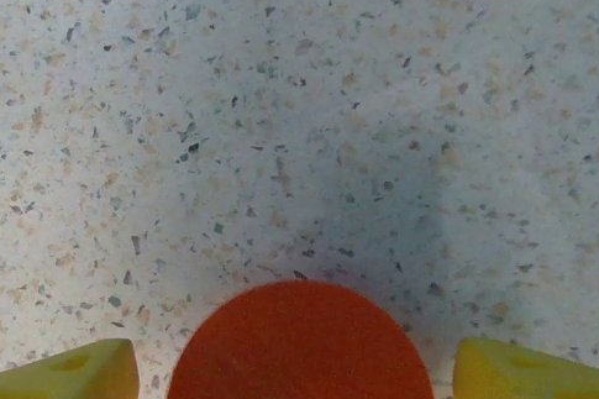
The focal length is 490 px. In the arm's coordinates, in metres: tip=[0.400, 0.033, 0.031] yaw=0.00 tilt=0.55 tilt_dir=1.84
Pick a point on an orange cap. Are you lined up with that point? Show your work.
Orange cap: at (299, 377)
Going straight down, the gripper lands at: (295, 364)
Error right in the image ≈ 0.001 m
Error up in the image ≈ -0.001 m
Image right, in the arm's axes = (cos(yaw), sin(yaw)) = (cos(0.00), sin(0.00)) = (1.000, 0.000)
Image up, in the arm's axes = (-sin(yaw), cos(yaw)) = (0.000, 1.000)
Move = error right × image right + error up × image up = 0.001 × (1.000, 0.000) + (-0.001) × (0.000, 1.000) = (0.001, -0.001) m
New position = tip + move = (0.400, 0.033) + (0.001, -0.001) = (0.401, 0.032) m
Distance to move = √(0.001² + (-0.001)²) = 0.001 m
Lined up (within 0.02 m)? 0.001 < 0.02, so yes
